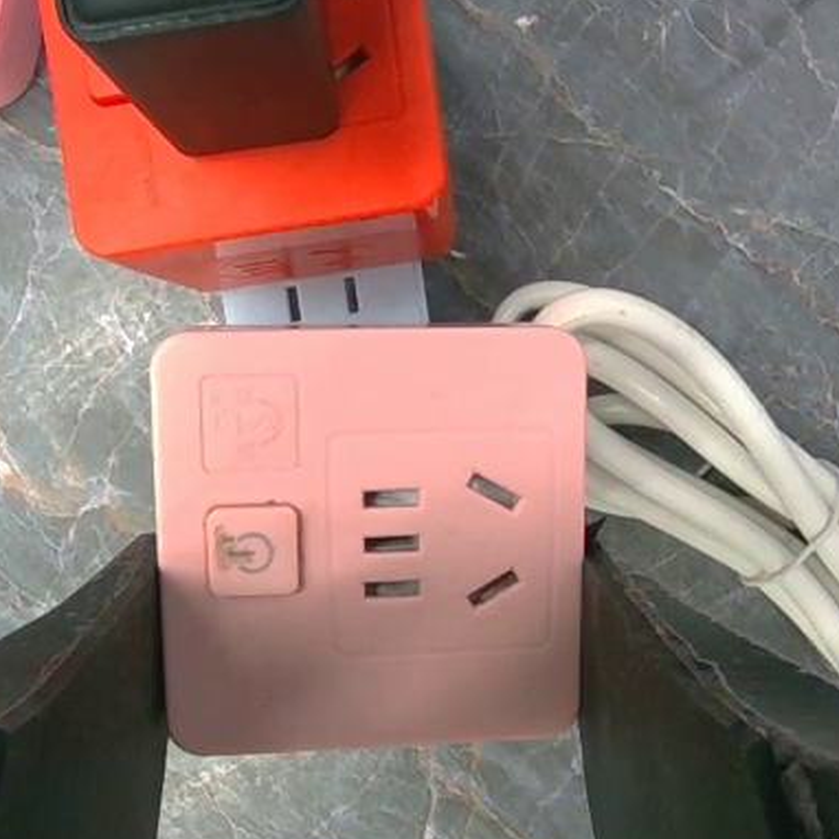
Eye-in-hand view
Would the pink square plastic socket block at pixel x=372, y=444 turn out narrow enough for fingers spreading to 2 cm?
Answer:
No.
Answer up or down. In the frame, which way is the orange-red plastic socket cube at pixel x=321, y=207 from the pink square plastic socket block at pixel x=372, y=444?
Answer:
Up.
